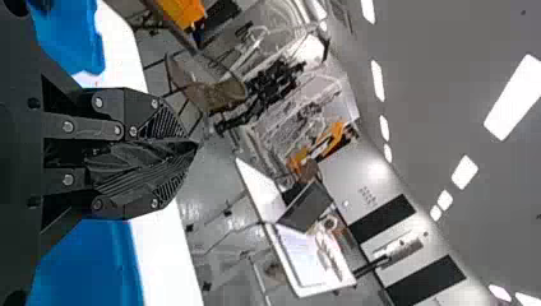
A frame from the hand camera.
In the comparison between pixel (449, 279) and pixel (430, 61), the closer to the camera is pixel (430, 61).
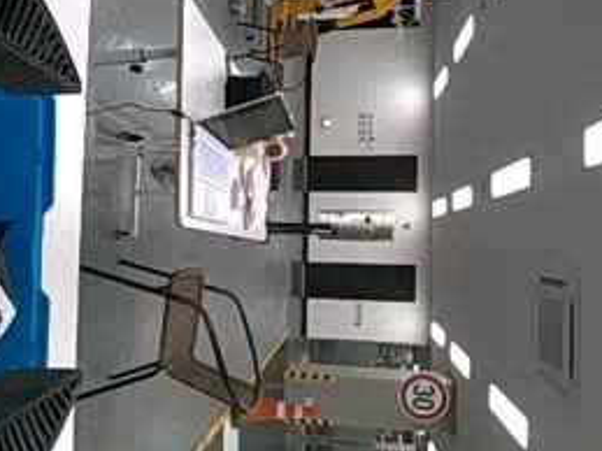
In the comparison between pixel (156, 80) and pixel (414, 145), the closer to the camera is pixel (156, 80).
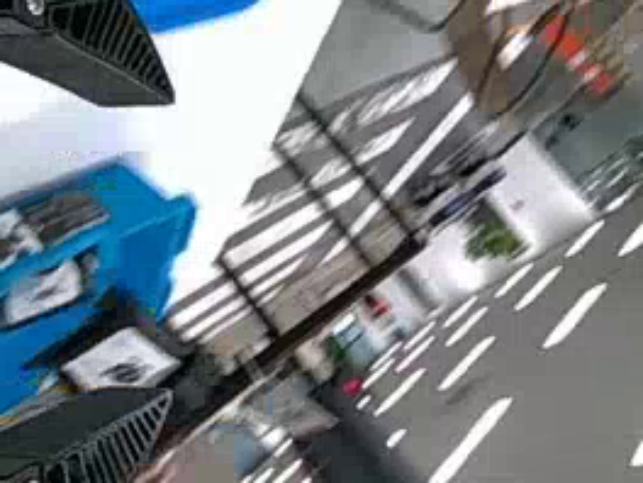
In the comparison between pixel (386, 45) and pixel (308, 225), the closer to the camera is pixel (386, 45).
